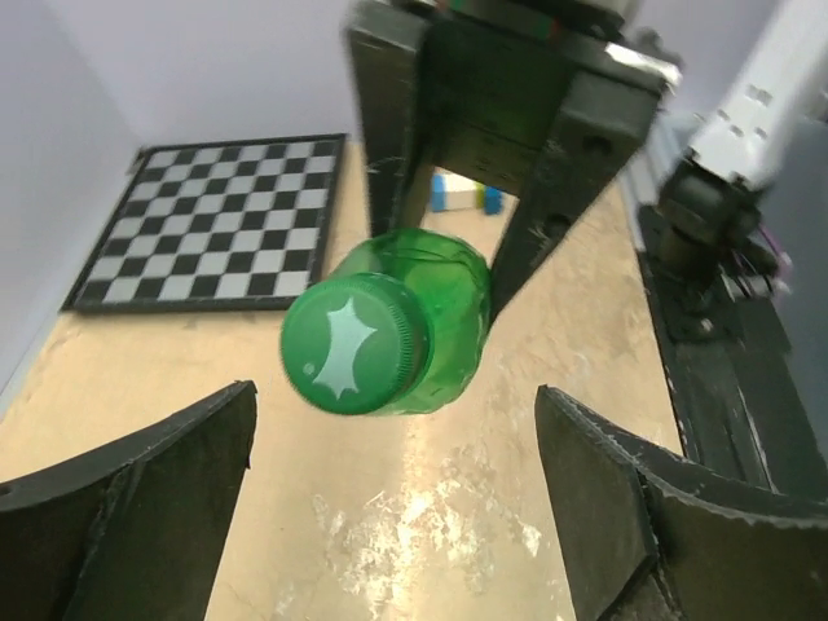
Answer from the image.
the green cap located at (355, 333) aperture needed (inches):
1.2
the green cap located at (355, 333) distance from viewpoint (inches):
4.0
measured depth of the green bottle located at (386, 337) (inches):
3.9
